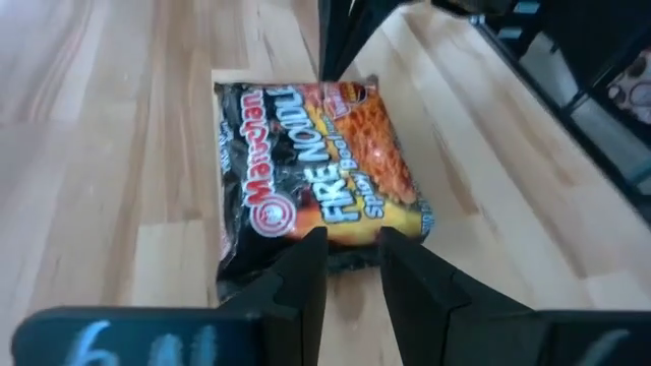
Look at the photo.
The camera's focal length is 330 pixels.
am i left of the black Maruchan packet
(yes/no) No
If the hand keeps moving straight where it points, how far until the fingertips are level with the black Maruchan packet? 79 mm
